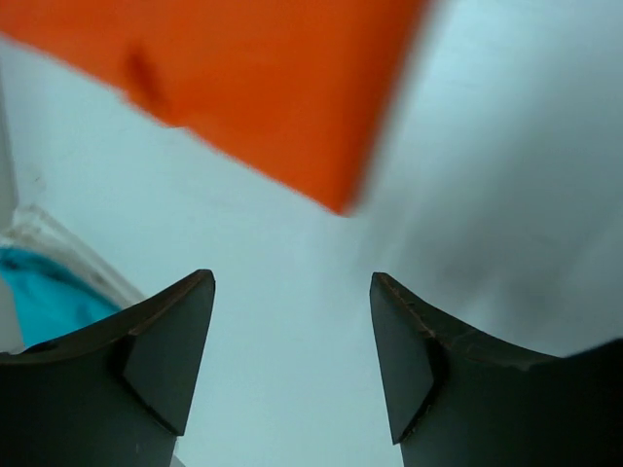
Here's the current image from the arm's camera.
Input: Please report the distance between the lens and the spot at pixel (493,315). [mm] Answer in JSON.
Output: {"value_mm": 195}
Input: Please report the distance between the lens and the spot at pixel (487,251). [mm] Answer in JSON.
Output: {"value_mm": 186}
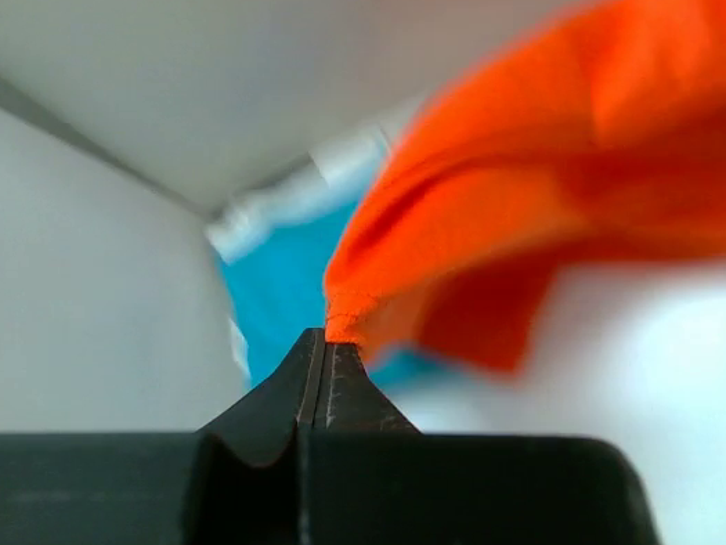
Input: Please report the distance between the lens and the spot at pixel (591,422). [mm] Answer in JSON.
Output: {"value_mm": 426}
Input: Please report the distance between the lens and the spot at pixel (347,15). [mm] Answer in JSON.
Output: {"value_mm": 450}
